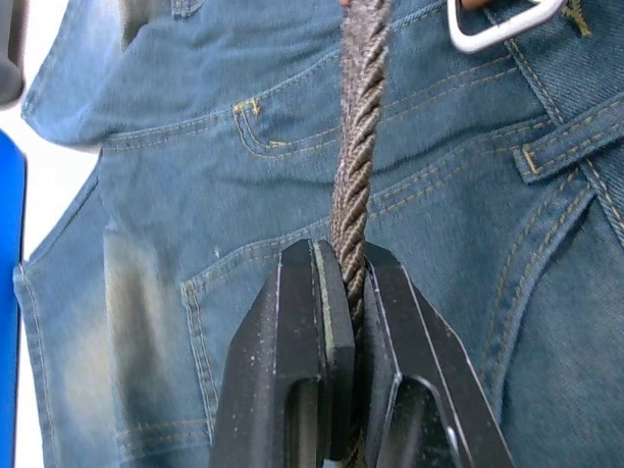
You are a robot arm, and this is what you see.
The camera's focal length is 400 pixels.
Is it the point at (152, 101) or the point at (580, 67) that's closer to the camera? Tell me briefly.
The point at (580, 67) is the nearer one.
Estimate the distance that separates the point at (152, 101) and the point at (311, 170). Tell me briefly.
About 13.3 centimetres apart.
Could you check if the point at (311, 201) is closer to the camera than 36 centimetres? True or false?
True.
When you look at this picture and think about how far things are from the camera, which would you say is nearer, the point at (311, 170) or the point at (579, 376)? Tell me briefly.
the point at (579, 376)
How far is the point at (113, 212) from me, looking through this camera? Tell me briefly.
26.2 centimetres or so.
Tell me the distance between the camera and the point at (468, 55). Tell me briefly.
It's 17.9 centimetres away.
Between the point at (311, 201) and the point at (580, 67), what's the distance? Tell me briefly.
approx 12.9 centimetres
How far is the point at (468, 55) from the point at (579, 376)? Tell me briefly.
Just about 13.9 centimetres.
